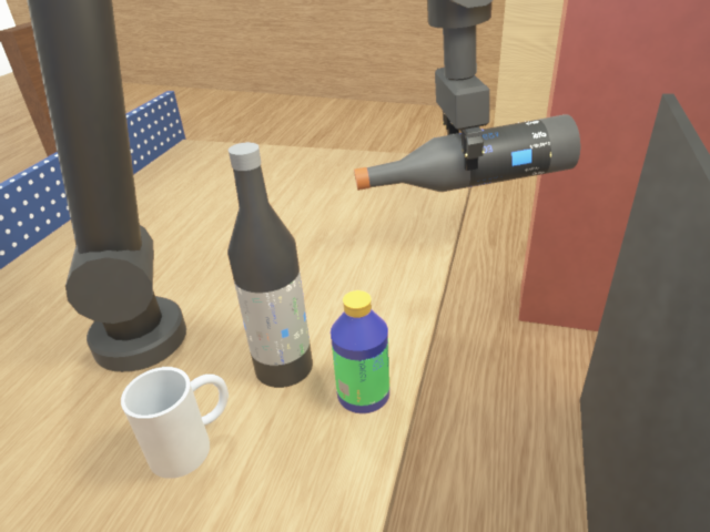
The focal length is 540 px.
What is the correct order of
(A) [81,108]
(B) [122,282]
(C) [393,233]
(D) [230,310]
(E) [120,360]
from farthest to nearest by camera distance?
1. (C) [393,233]
2. (D) [230,310]
3. (E) [120,360]
4. (B) [122,282]
5. (A) [81,108]

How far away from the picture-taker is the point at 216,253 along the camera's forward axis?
3.064 ft

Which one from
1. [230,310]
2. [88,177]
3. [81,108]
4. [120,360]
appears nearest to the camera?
[81,108]

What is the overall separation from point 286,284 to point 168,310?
0.252m

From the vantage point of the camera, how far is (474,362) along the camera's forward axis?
1.673 metres

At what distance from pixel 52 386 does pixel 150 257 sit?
210 millimetres

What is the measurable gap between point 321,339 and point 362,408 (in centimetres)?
14.2

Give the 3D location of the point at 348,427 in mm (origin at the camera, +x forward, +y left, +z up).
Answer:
(613, 7, -185)

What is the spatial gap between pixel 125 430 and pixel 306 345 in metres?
0.232

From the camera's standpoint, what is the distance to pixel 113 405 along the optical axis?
0.661m

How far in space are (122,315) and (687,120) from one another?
94.6 centimetres

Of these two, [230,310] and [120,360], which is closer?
[120,360]

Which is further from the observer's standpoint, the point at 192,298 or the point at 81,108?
the point at 192,298

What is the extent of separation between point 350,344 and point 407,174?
0.889ft

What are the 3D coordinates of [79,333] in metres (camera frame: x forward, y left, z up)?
(0.778, 0.401, -0.098)

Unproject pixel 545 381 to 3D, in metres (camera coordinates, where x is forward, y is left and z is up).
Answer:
(1.594, -0.567, -0.345)

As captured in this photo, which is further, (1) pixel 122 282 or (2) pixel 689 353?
(2) pixel 689 353

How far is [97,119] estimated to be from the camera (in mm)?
551

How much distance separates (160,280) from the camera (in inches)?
34.43

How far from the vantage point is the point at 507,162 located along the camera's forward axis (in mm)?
713

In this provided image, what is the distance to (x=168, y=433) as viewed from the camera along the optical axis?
53.4cm

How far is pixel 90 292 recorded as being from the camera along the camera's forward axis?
63.5 cm

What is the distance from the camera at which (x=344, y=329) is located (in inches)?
22.63
